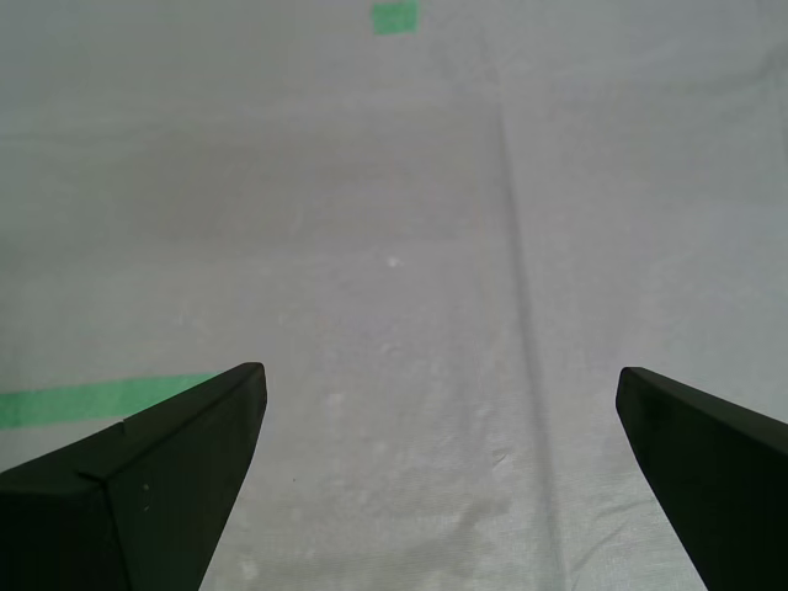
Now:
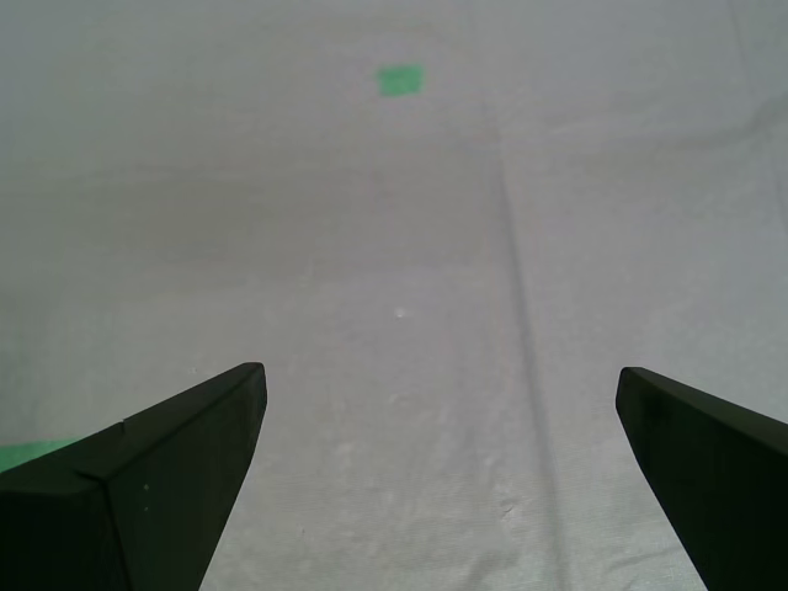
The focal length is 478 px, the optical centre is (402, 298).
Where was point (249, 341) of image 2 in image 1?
[237, 290]
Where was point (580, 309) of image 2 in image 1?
[577, 260]
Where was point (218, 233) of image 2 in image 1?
[203, 177]
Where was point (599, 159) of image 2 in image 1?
[601, 105]
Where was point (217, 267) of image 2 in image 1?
[203, 214]
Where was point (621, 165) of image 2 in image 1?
[624, 112]
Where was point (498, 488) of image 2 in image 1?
[490, 438]
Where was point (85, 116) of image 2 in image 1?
[56, 49]
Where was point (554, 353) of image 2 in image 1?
[550, 305]
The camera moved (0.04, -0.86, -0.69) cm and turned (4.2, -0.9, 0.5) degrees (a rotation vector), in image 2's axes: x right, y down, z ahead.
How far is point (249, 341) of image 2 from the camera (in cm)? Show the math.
Match in image 1: (237, 290)
Lens distortion: small
With the camera's turn undone = (237, 290) rotated by (-4.2, 0.9, -0.5) degrees = (245, 326)
Disparity in y = 326 − 341 = -15 px
Pixels from centre = 326 − 298 = 28 px
Depth = (focal length × move down − pixels from centre × move ahead) / disparity = (478 × (-0.86) − 28 × (-0.69)) / (-15) = (-411.08 − (-19.32)) / (-15) = -391.76 / (-15) = 26.1 cm
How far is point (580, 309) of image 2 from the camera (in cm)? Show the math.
Match in image 1: (577, 260)
Lens distortion: small
With the camera's turn undone = (577, 260) rotated by (-4.2, 0.9, -0.5) degrees = (585, 293)
Disparity in y = 293 − 309 = -16 px
Pixels from centre = 293 − 298 = -5 px
Depth = (focal length × move down − pixels from centre × move ahead) / disparity = (478 × (-0.86) − (-5) × (-0.69)) / (-16) = (-411.08 − 3.45) / (-16) = -414.53 / (-16) = 25.9 cm
